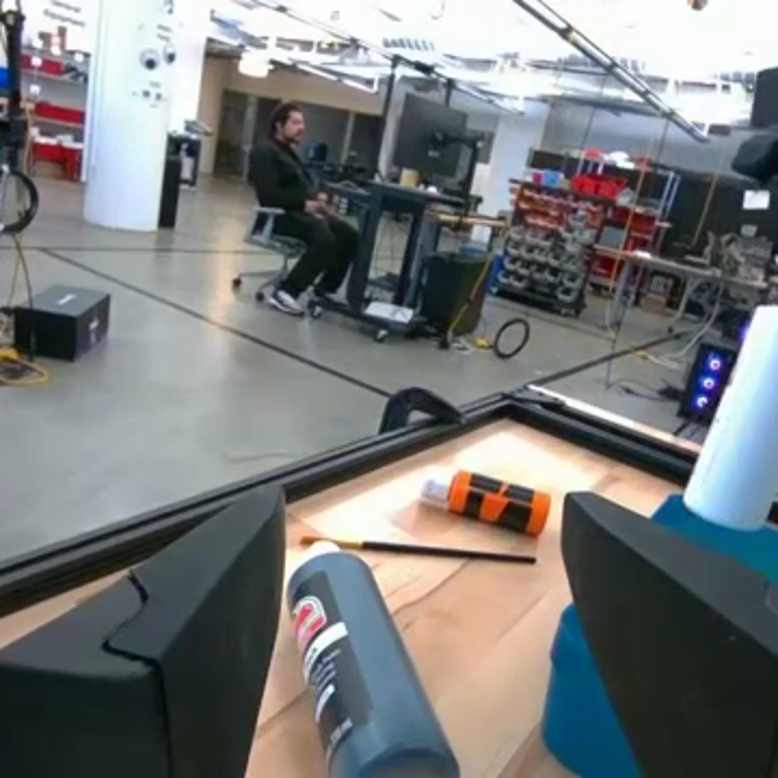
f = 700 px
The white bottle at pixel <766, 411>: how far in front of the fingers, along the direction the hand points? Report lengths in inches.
11.5

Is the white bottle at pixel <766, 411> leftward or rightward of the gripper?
right

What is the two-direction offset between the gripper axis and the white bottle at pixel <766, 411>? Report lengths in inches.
right by 9.1, then down by 3.7

